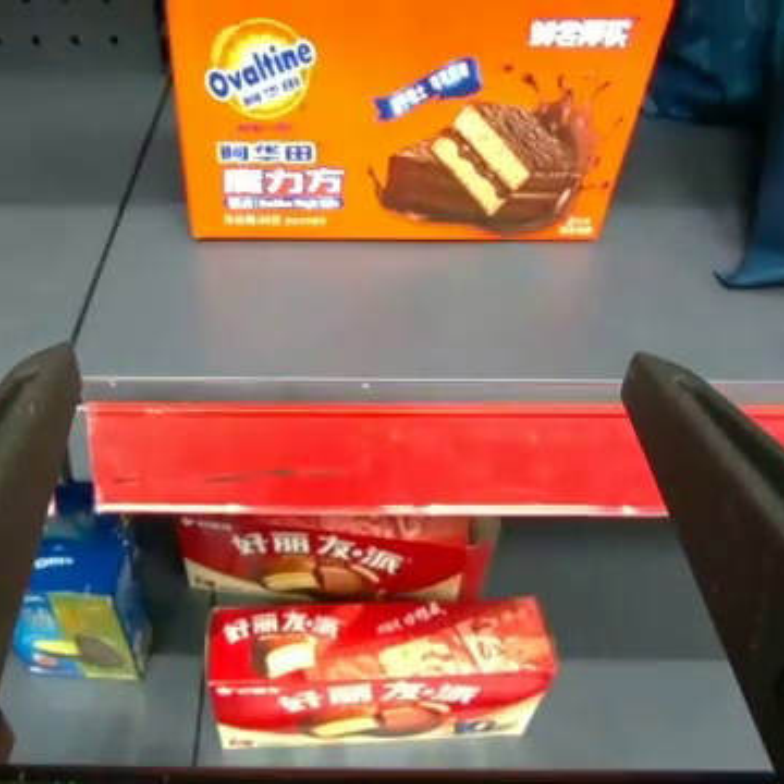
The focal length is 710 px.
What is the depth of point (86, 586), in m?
0.499
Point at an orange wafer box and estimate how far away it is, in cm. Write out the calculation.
Position in the image: (414, 116)
Opposite edges: (175, 120), (637, 120)
Apparent size = 637 - 175 = 462 px
True size ≈ 17.6 cm
Depth = focal length * true size / apparent size = 710 * 17.6 / 462 = 27.0 cm
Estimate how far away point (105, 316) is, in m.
0.268
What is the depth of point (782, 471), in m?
0.091
